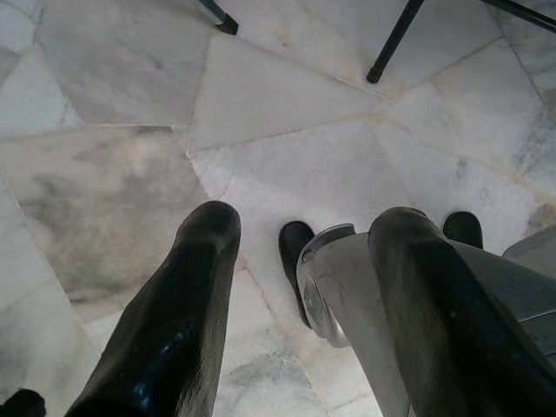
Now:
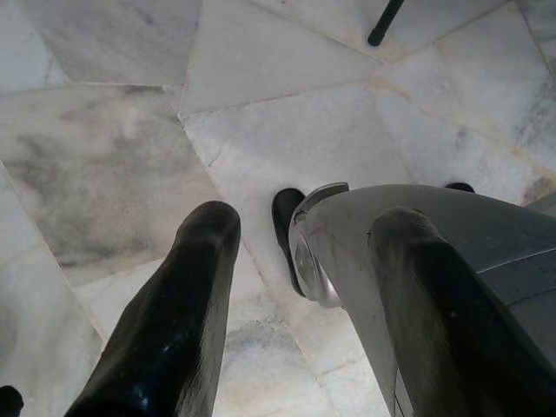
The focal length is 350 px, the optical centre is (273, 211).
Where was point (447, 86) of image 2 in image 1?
[446, 118]
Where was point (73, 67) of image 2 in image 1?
[87, 110]
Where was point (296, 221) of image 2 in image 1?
[304, 261]
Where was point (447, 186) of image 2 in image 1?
[451, 215]
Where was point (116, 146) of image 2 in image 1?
[127, 184]
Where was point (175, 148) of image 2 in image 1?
[183, 185]
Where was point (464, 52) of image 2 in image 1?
[460, 86]
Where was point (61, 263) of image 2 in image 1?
[72, 300]
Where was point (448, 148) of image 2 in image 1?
[450, 178]
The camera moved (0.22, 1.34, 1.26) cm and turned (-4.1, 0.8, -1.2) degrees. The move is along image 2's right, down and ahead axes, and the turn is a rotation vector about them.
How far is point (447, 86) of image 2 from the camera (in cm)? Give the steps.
Match in image 1: (446, 118)
Lens distortion: small
With the camera's turn undone = (446, 118) rotated by (4.1, -0.8, 1.2) degrees = (446, 95)
Disparity in y = 95 - 86 = 9 px, too small to triangulate
Depth ≈ 58.7 cm
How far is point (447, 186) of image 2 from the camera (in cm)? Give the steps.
Match in image 1: (451, 215)
Lens distortion: small
With the camera's turn undone = (451, 215) rotated by (4.1, -0.8, 1.2) degrees = (445, 194)
Disparity in y = 194 - 186 = 8 px, too small to triangulate
Depth ≈ 59.2 cm
